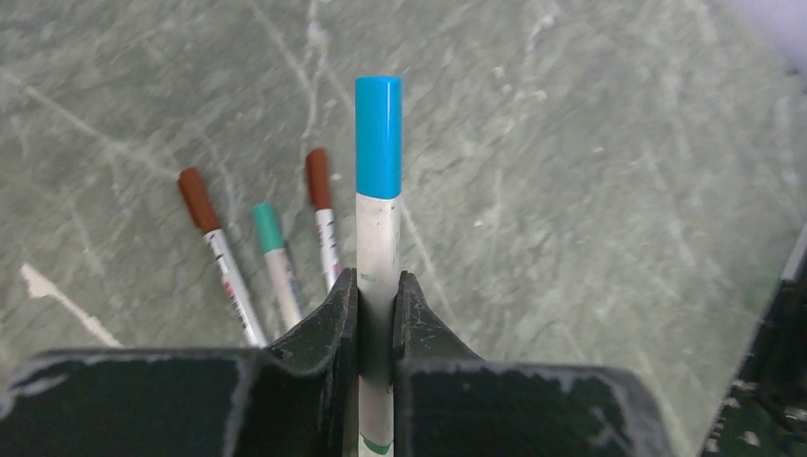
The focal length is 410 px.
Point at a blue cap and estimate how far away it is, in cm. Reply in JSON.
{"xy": [379, 107], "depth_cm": 9.9}
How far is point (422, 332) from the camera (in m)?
0.090
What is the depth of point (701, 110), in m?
0.389
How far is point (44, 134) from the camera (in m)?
0.240
